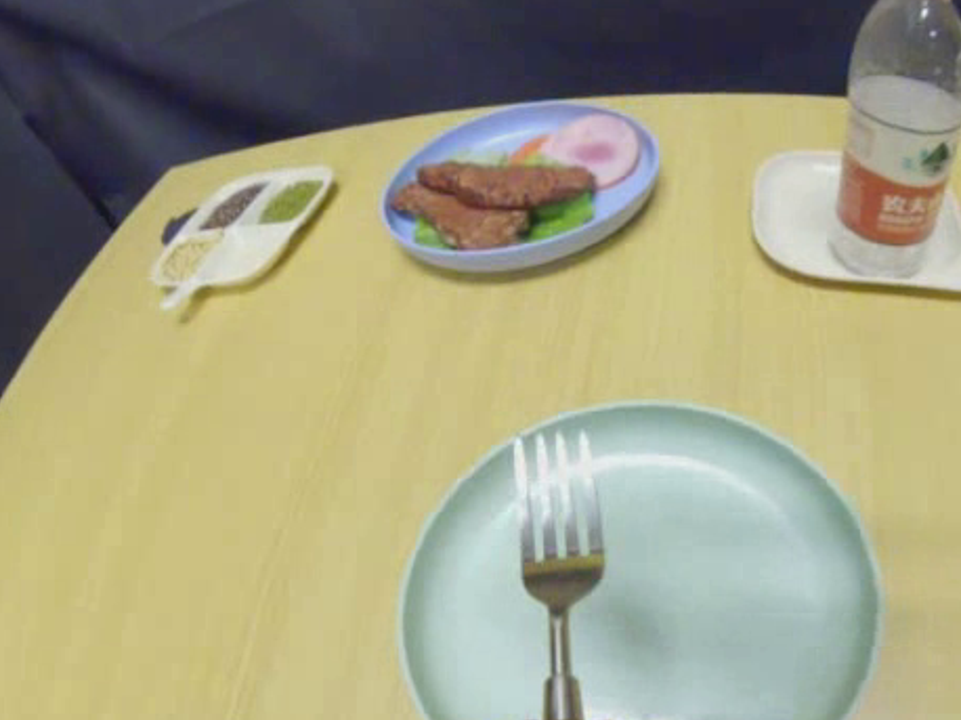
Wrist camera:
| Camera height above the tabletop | 30 centimeters |
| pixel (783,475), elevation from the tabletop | 2 centimeters |
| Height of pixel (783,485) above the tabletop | 2 centimeters |
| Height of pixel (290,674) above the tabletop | 0 centimeters |
